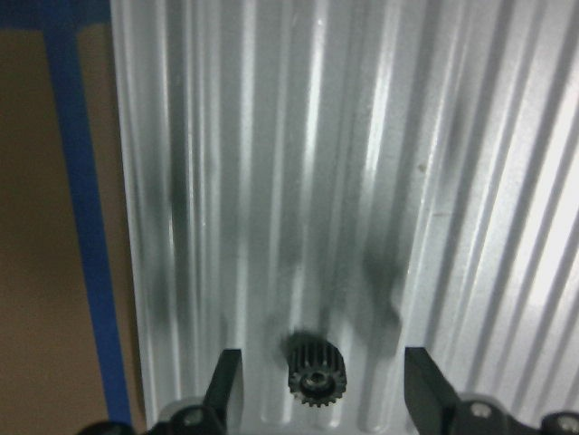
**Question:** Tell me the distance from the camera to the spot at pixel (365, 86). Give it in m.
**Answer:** 0.126 m

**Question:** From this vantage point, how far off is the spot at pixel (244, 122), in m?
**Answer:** 0.131 m

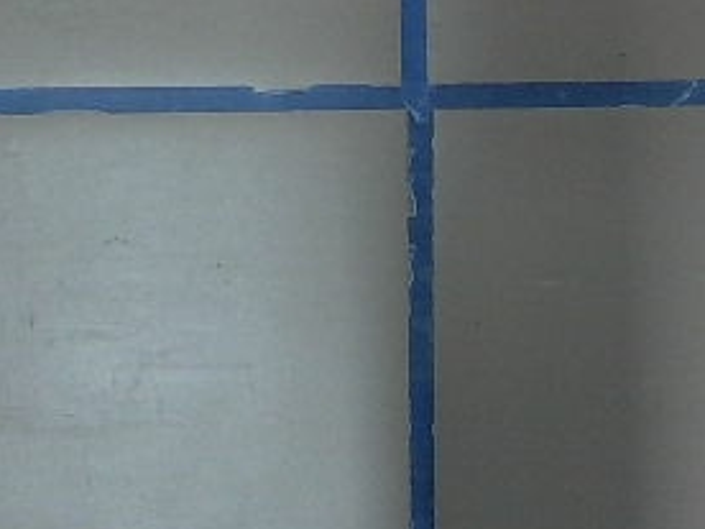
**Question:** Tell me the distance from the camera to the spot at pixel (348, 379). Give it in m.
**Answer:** 0.474 m

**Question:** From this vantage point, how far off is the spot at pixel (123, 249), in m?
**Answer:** 0.465 m

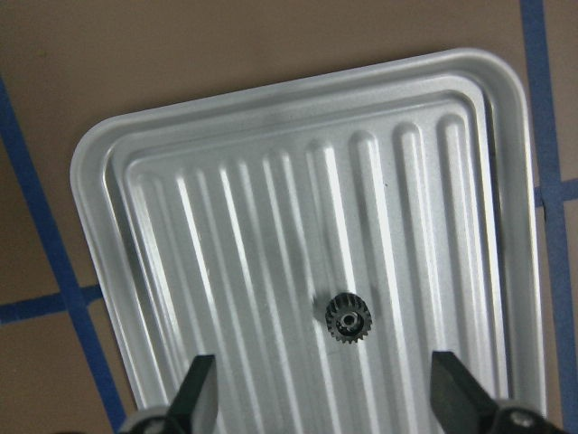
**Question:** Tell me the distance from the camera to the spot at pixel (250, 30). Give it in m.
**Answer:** 0.184 m

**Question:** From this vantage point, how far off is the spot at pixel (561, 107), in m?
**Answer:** 0.192 m

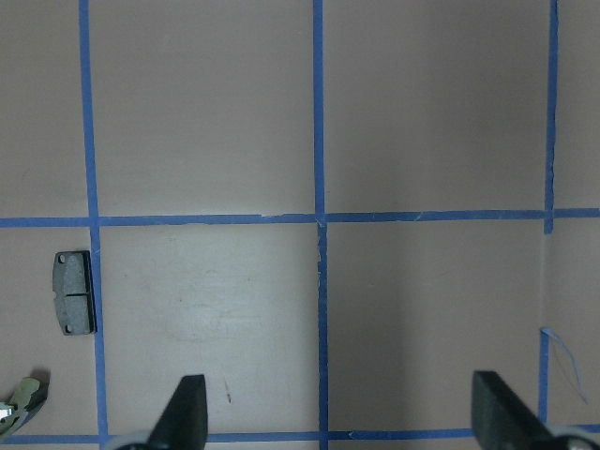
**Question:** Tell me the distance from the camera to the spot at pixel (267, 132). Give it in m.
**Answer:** 0.455 m

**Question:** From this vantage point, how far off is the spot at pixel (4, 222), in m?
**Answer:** 0.459 m

